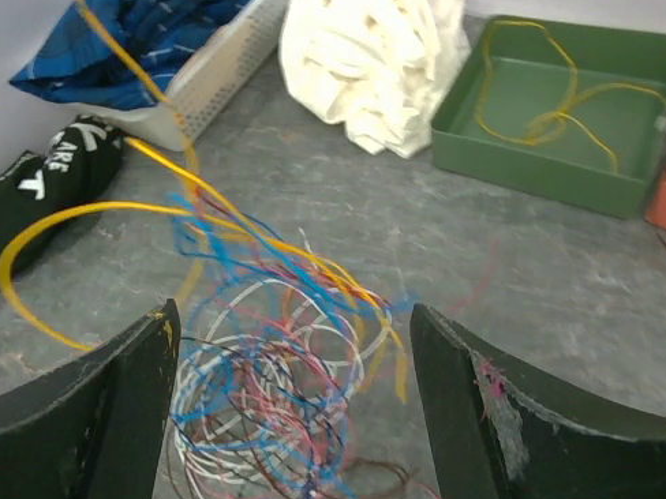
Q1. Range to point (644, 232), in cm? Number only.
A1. 48.8

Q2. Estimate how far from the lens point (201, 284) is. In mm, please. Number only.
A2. 553

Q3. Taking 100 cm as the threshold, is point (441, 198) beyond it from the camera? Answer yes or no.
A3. no

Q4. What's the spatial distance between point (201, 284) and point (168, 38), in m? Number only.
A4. 0.264

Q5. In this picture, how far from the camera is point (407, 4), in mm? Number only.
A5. 587

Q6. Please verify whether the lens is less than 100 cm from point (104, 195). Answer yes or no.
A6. yes

